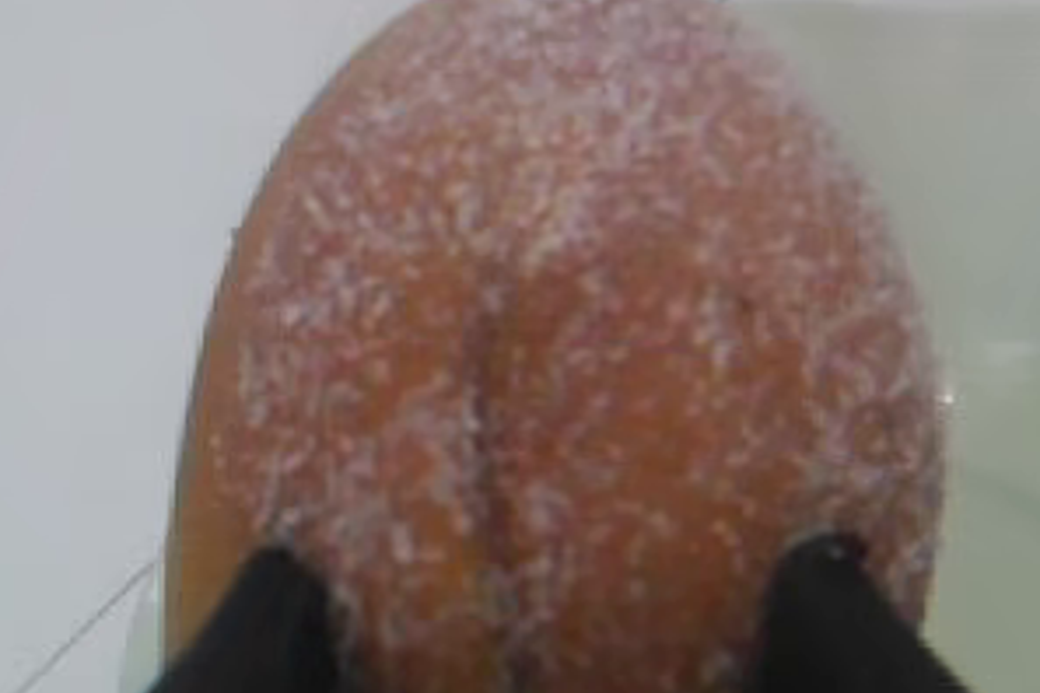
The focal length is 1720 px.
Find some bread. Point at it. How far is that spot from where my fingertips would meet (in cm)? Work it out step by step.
Where the fingertips would meet: pixel (552, 678), depth ≈ 12.0 cm
Bread: pixel (569, 334), depth ≈ 11.1 cm
Ahead = object depth - fingertip depth = 11.1 - 12.0 = -0.9 cm
Right of the fingertips ≈ 0.1 cm
Down from the fingertips ≈ -2.5 cm
Total distance = √(ahead² + right² + down²) = √((-0.9)² + 0.1² + (-2.5)²) = 2.7 cm
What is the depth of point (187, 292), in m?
0.38
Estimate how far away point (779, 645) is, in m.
0.11
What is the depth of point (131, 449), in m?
0.37
